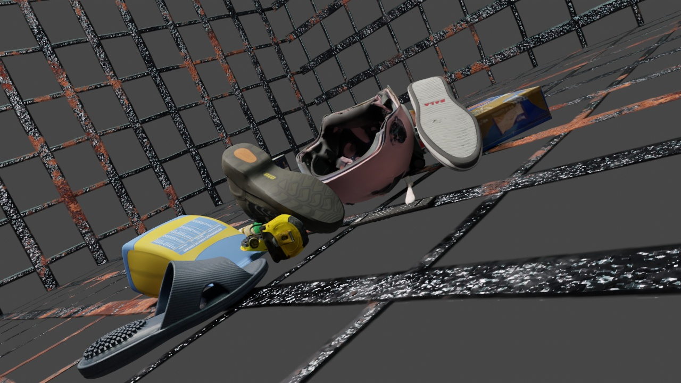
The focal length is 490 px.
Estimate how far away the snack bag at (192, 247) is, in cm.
85.9
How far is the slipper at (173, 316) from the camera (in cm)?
63.2
